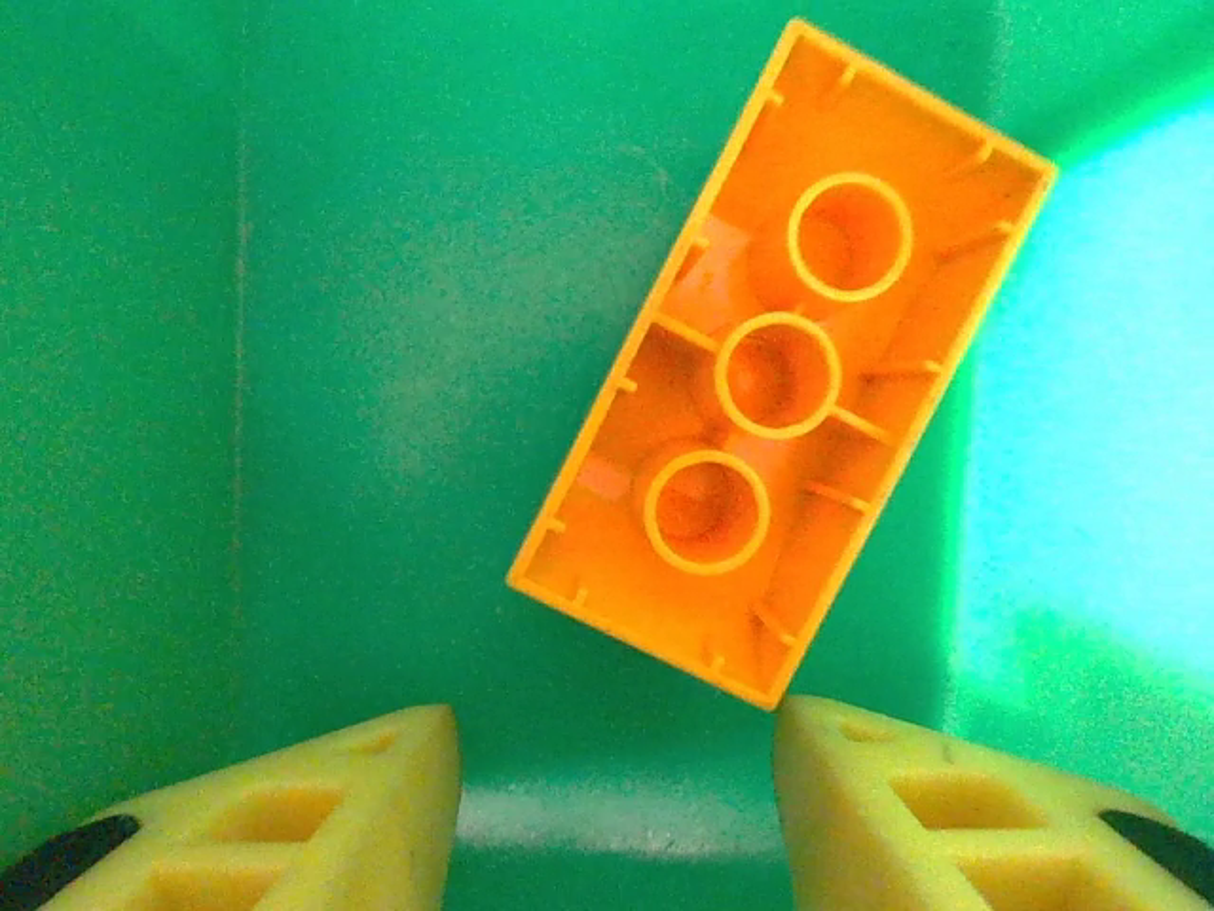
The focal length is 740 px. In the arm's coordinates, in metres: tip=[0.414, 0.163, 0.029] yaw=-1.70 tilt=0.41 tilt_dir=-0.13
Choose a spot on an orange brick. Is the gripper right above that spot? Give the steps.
Orange brick: at (788, 484)
Where the gripper would land: (617, 719)
Gap right in the image ≈ 0.020 m
Gap up in the image ≈ 0.031 m
Image right, in the arm's axes = (cos(yaw), sin(yaw)) = (cos(-1.70), sin(-1.70)) = (-0.129, -0.992)
Image up, in the arm's axes = (-sin(yaw), cos(yaw)) = (0.992, -0.129)
Move = gap right × image right + gap up × image up = 0.020 × (-0.129, -0.992) + 0.031 × (0.992, -0.129) = (0.028, -0.024) m
Goal = tip + move = (0.414, 0.163) + (0.028, -0.024) = (0.442, 0.139) m
Length of the move = √(0.028² + (-0.024)²) = 0.037 m
Lined up (within 0.02 m)? 0.037 ≥ 0.02, so no
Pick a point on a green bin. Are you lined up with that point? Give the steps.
Green bin: at (380, 285)
Where the gripper would land: (617, 719)
Gap right in the image ≈ -0.031 m
Gap up in the image ≈ 0.058 m
Image right, in the arm's axes = (cos(yaw), sin(yaw)) = (cos(-1.70), sin(-1.70)) = (-0.129, -0.992)
Image up, in the arm's axes = (-sin(yaw), cos(yaw)) = (0.992, -0.129)
Move = gap right × image right + gap up × image up = -0.031 × (-0.129, -0.992) + 0.058 × (0.992, -0.129) = (0.062, 0.023) m
Goal = tip + move = (0.414, 0.163) + (0.062, 0.023) = (0.476, 0.186) m
Length of the move = √(0.062² + 0.023²) = 0.066 m
Lined up (within 0.02 m)? 0.066 ≥ 0.02, so no
